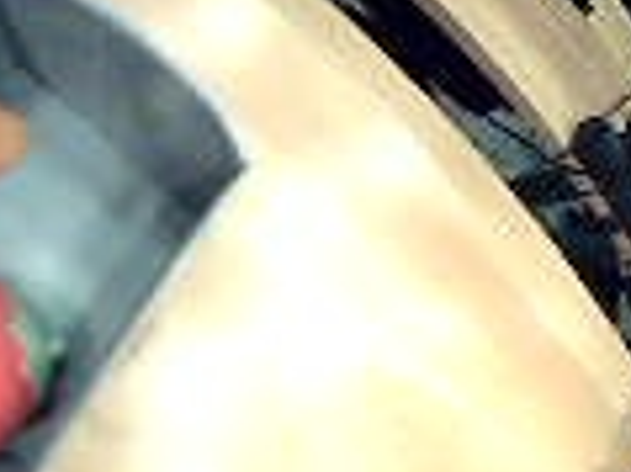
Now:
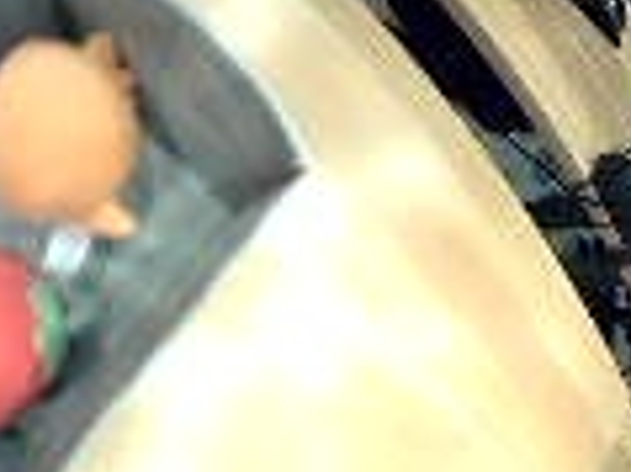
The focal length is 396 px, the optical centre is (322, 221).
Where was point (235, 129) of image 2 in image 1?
[185, 134]
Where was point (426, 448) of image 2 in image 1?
[426, 436]
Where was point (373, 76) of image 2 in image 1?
[336, 68]
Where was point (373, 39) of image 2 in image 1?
[333, 31]
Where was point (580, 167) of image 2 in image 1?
[558, 136]
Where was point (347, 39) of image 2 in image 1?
[306, 34]
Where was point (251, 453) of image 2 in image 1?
[247, 456]
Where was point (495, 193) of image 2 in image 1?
[474, 173]
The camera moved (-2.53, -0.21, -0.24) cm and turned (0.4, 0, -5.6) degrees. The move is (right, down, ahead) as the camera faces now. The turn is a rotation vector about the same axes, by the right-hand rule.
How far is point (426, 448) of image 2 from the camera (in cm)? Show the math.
In image 1: (426, 436)
Lens distortion: too large to triangulate
Depth ~ 40.8 cm
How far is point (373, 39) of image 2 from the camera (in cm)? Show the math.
In image 1: (333, 31)
Lens distortion: too large to triangulate
Depth ~ 42.9 cm
